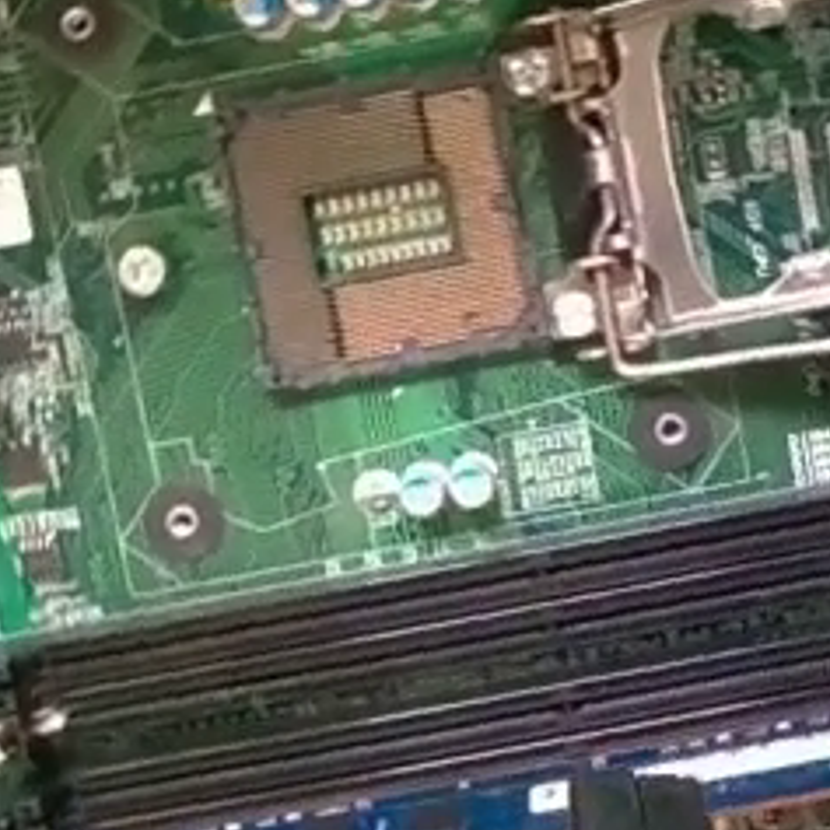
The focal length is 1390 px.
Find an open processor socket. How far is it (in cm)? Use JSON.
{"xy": [379, 229], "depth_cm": 20.4}
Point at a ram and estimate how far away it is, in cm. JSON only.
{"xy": [471, 824], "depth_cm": 19.2}
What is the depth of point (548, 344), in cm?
20.6
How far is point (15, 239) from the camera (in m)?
0.20
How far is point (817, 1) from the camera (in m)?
0.20
